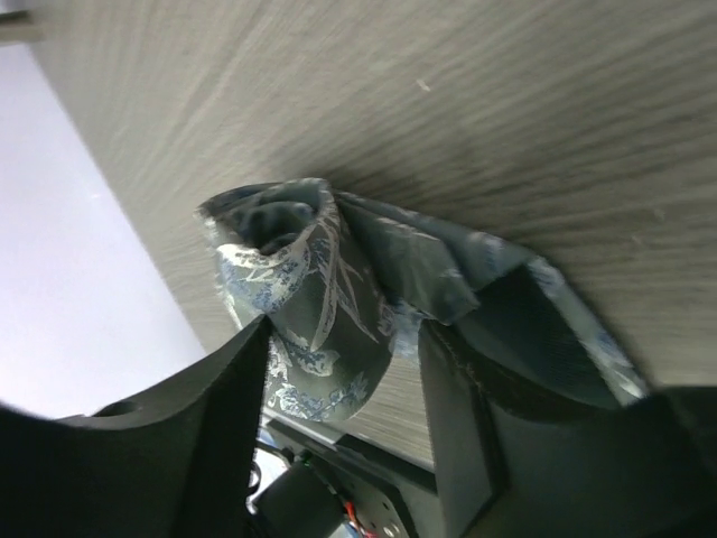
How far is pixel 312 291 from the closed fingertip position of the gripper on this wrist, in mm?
25

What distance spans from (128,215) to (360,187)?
414 mm

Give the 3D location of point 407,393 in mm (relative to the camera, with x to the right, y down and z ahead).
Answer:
(24, 63, 225)

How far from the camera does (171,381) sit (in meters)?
0.09

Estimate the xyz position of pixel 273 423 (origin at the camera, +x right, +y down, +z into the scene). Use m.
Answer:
(-0.085, 0.151, 0.438)

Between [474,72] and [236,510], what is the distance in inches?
4.78

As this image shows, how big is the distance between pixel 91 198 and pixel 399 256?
1.703ft

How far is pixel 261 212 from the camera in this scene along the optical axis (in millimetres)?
163

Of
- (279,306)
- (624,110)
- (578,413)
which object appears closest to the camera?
(578,413)

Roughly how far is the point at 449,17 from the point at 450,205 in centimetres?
5.3

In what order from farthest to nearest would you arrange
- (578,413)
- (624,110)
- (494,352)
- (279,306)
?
1. (494,352)
2. (279,306)
3. (624,110)
4. (578,413)

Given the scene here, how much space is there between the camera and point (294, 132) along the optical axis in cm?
18.3

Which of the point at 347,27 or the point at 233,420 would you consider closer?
the point at 233,420

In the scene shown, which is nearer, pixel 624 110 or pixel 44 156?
pixel 624 110

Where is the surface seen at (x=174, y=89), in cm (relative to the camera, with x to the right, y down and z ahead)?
(-10.4, -10.2, 24.5)

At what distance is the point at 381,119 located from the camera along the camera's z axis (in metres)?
0.14

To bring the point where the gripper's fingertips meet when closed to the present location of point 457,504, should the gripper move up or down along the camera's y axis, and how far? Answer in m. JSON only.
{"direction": "down", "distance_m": 0.035}

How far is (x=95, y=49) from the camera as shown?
0.30m

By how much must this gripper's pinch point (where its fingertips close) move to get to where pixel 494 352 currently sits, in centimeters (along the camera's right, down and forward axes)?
(5.0, 1.0, 0.2)

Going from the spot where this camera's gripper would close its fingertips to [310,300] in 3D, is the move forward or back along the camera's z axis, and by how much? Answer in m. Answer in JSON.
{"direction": "back", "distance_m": 0.019}

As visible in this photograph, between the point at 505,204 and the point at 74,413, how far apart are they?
58.6cm

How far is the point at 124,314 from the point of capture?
55.8 cm

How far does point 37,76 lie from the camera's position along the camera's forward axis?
508 millimetres

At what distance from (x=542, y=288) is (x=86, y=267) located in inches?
22.14

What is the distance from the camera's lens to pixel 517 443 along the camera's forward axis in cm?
6.6

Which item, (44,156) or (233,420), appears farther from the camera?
(44,156)

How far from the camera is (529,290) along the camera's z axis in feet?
0.42
